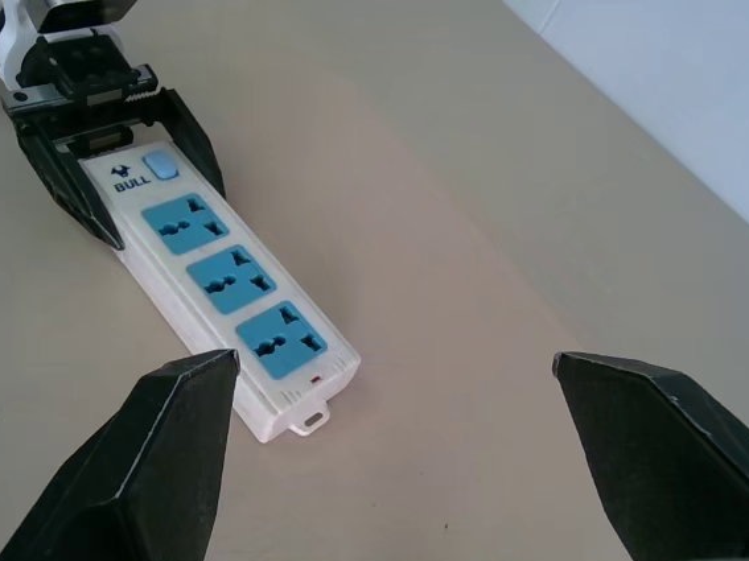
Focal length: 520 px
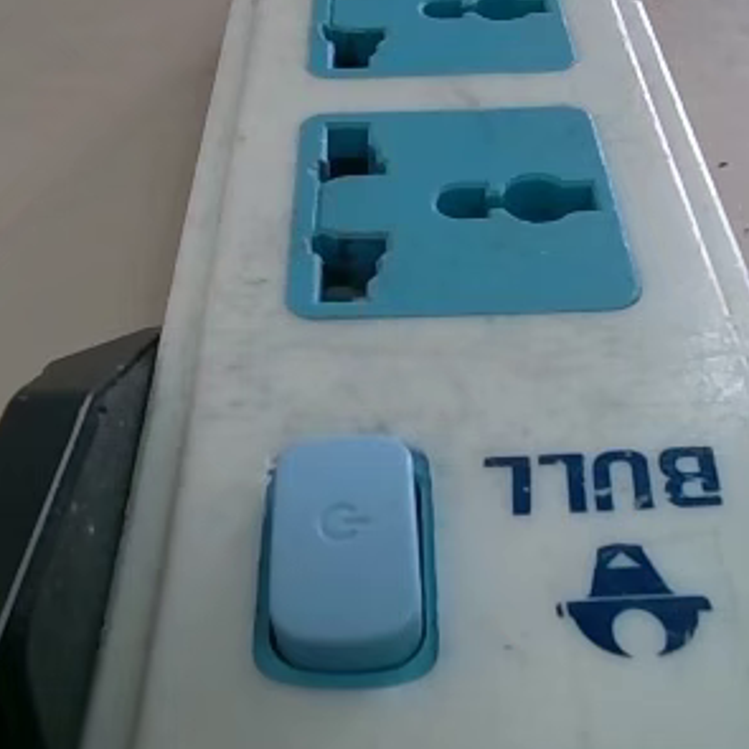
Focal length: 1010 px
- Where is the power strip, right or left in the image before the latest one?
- Left.
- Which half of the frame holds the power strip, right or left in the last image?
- Right.
